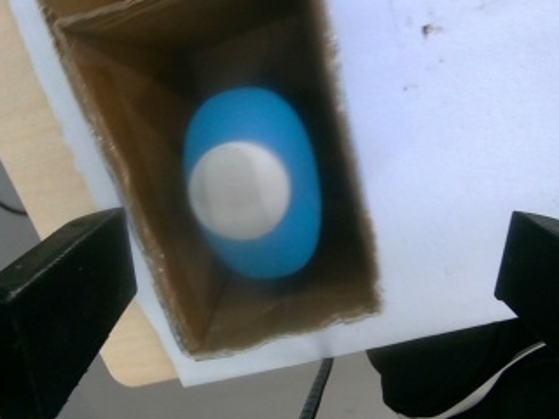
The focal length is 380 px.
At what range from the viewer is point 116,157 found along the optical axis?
0.16 metres

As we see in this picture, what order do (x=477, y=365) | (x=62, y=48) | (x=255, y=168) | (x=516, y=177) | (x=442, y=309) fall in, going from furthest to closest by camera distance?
1. (x=477, y=365)
2. (x=442, y=309)
3. (x=516, y=177)
4. (x=62, y=48)
5. (x=255, y=168)

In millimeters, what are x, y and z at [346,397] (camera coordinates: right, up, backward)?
(209, -583, -1175)

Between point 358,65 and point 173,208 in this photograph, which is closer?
point 173,208

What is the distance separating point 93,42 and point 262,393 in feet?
3.99

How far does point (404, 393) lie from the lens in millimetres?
478

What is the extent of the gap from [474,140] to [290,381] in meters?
1.04

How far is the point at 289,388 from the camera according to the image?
1.17 metres

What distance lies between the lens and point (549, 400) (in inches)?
16.31

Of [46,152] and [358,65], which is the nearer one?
[358,65]

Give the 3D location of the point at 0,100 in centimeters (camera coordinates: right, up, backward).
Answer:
(-25.1, 9.8, -33.7)

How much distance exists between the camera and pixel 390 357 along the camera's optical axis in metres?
0.47

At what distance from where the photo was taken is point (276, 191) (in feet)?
0.40

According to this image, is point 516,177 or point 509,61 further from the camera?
point 516,177

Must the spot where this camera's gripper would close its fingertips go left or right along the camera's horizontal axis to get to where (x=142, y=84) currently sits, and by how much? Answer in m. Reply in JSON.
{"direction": "left", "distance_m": 0.081}

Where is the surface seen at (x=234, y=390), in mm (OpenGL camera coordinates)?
(-141, -572, -1194)

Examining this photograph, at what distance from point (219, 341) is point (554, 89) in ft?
0.98

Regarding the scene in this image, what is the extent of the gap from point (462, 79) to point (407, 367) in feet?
1.13

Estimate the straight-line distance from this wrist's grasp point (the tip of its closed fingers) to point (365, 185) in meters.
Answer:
0.21

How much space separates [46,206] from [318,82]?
0.927 ft

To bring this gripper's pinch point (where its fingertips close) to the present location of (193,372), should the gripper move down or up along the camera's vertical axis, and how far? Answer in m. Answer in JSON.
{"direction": "down", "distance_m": 0.159}

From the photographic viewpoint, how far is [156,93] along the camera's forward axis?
0.21 metres

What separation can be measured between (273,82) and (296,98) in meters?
0.02

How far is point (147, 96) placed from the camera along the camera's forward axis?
0.20 meters

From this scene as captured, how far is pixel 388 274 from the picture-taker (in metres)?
0.34

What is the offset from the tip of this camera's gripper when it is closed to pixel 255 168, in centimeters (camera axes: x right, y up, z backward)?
(-1.6, 2.0, -0.5)

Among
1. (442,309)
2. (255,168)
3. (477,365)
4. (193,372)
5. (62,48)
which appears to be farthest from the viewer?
(477,365)
